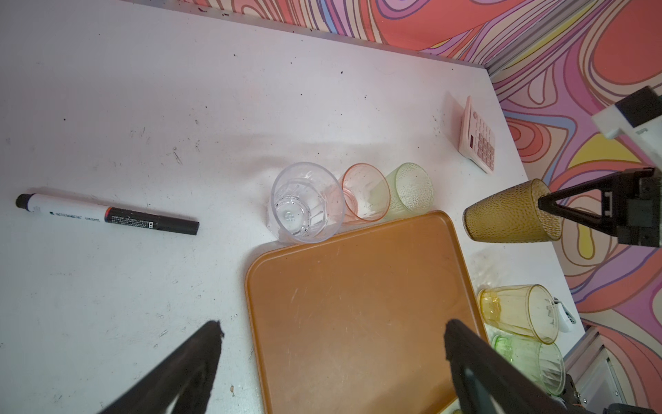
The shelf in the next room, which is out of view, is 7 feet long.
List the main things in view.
There is a marker, a brown tray, some cups, a pink calculator, robot grippers and a colourful swirly patterned backdrop on or around a white table.
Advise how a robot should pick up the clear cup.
Grip it gently around its sides and keep it steady so that it doesn't slip or crack.
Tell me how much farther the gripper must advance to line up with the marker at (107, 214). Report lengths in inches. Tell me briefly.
Approximately 5.7 inches.
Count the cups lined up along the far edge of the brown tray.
There are three cups lined up there.
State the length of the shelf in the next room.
The shelf is 7 feet long.
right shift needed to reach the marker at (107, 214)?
no
